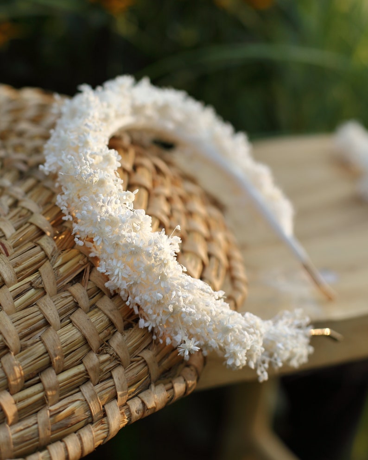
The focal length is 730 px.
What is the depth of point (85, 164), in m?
0.300
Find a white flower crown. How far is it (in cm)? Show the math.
Pixel: (156, 250)
Edge pixels: (82, 88), (261, 380)
Apparent size = sqrt((261 - 82)^2 + (380 - 88)^2) = 342 px
Physical size ≈ 14.0 cm
Distance from the camera = focal length * physical size / apparent size = 730 * 14.0 / 342 = 29.9 cm
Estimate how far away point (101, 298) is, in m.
0.295
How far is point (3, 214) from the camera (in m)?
0.306
